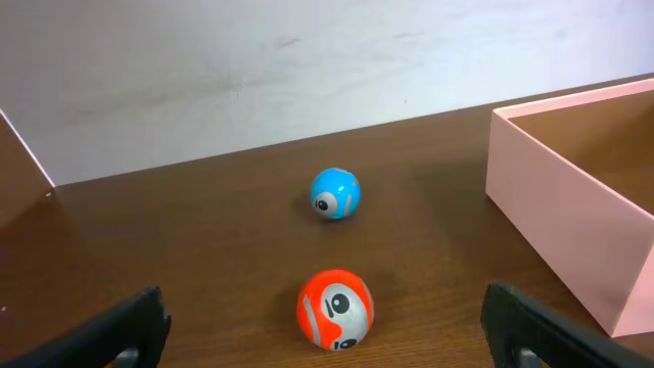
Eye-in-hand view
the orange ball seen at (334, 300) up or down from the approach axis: Down
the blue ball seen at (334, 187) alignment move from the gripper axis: Right 7 millimetres, then down 93 millimetres
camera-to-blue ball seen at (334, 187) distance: 369 millimetres
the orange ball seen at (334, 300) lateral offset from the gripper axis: Right 5 millimetres
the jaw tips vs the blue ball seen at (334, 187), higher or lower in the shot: Lower
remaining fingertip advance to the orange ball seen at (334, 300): 100 millimetres
